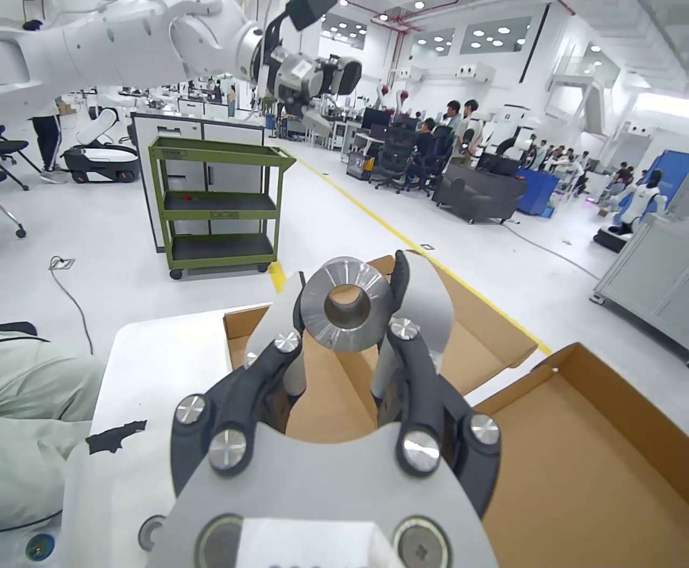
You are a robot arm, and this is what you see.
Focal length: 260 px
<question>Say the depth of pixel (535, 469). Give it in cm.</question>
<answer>27.7</answer>
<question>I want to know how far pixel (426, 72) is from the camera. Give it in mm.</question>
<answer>5552</answer>
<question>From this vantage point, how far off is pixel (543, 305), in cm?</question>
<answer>188.1</answer>
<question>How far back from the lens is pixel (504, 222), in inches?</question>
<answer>130.5</answer>
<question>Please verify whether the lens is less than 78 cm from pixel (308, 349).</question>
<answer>yep</answer>
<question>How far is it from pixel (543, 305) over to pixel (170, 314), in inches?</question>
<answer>97.6</answer>
